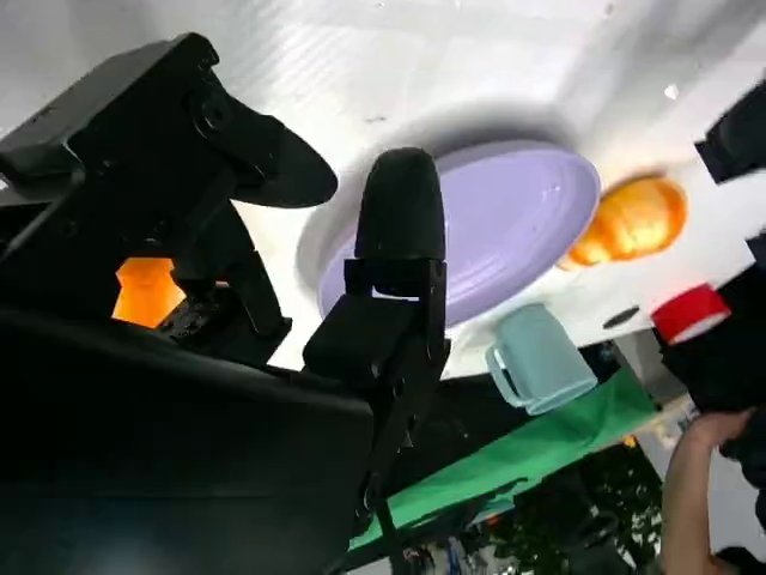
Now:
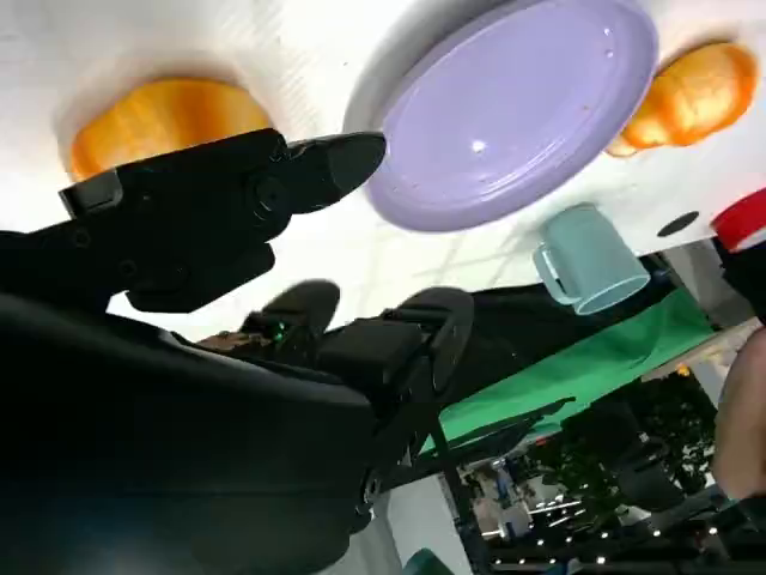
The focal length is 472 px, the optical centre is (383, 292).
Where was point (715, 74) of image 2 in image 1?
[649, 207]
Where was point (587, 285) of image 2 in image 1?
[537, 387]
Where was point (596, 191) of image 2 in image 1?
[545, 293]
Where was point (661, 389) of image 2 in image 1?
[609, 458]
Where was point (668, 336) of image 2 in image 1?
[615, 417]
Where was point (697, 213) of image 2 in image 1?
[638, 308]
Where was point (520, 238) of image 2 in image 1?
[472, 335]
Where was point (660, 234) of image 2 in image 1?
[605, 326]
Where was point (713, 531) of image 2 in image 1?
out of view
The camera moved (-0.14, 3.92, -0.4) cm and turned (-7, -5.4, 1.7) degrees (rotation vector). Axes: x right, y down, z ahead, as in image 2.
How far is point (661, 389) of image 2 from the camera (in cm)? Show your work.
Match in image 1: (609, 458)
Lens distortion: small
Corrected for the turn = (609, 458) rotated by (7, 5.4, -1.7) degrees = (661, 395)
Parallax in y = 395 - 389 = 6 px, too small to triangulate
Depth by eye ≈ 341.1 cm
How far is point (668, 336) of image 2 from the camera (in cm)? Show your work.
Match in image 1: (615, 417)
Lens distortion: small
Corrected for the turn = (615, 417) rotated by (7, 5.4, -1.7) degrees = (669, 354)
Parallax in y = 354 - 336 = 18 px
Pixels from centre = 354 - 292 = 62 px
Depth = (focal length · move down - pixels from centre · move ahead) / parallax = (472 · 3.92 - 62 · (-0.4)) / 18 = (1850.24 - (-24.8)) / 18 = 1875.04 / 18 = 104.2 cm
